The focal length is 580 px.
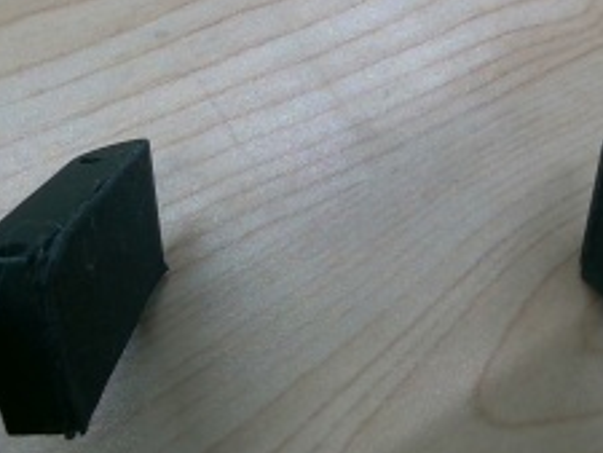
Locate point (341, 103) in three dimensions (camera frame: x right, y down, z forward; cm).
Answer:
(0.8, -2.5, 11.4)

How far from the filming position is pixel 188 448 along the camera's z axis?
3.67 inches

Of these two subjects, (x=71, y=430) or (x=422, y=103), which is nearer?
(x=71, y=430)

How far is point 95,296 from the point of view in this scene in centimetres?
7.1

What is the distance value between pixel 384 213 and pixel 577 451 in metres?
0.050

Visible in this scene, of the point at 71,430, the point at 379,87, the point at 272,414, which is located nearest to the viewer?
the point at 71,430

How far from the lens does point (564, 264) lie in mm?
101

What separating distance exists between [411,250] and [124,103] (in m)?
0.063

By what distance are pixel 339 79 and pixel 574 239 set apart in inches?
2.16

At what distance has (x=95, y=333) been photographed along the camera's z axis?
0.233 ft

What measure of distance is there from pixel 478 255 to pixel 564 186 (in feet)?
0.074

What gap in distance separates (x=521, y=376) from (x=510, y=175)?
0.121 ft

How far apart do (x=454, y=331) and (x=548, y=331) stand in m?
0.016

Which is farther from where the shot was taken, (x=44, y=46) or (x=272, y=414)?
(x=44, y=46)

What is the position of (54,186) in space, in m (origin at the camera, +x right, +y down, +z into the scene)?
(-0.030, -0.005, 0.074)

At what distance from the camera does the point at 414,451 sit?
91 millimetres

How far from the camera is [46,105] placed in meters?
0.116

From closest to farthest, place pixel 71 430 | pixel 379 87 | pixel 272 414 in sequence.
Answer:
pixel 71 430 → pixel 272 414 → pixel 379 87

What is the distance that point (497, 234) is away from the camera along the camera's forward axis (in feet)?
0.340

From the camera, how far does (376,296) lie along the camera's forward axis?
0.330 feet

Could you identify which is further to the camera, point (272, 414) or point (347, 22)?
point (347, 22)

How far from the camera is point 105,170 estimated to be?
0.078 m

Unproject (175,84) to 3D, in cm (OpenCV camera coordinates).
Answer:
(-2.5, -2.9, 11.7)
